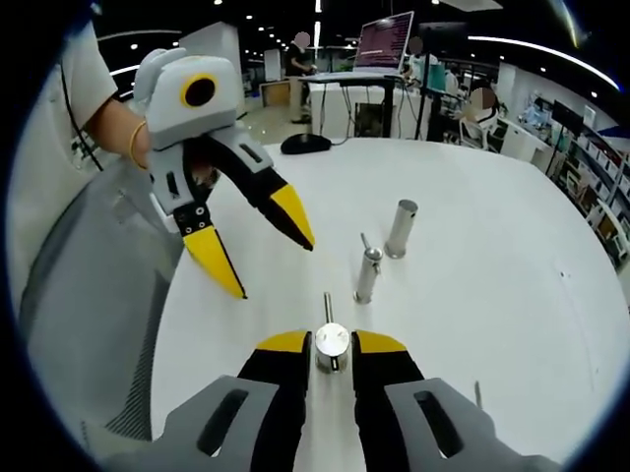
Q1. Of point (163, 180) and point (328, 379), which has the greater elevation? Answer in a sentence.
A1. It's point (163, 180).

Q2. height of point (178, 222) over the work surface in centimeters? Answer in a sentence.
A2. It's 11.1cm up.

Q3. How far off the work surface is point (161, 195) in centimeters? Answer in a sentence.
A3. Its height is 12.4cm.

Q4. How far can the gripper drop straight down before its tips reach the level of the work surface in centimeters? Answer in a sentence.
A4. The drop is 4.1cm.

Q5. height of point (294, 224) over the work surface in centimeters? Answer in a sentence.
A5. It's 8.2cm up.

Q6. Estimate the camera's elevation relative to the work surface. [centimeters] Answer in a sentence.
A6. It's 17.5cm up.

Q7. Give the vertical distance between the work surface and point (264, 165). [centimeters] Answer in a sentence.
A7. Its height is 10.9cm.

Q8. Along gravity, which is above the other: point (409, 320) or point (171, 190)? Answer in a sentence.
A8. Point (171, 190) is higher.

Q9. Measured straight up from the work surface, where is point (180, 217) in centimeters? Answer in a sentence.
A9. Its height is 11.2cm.

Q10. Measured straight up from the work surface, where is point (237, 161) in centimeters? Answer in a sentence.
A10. It's 11.6cm up.

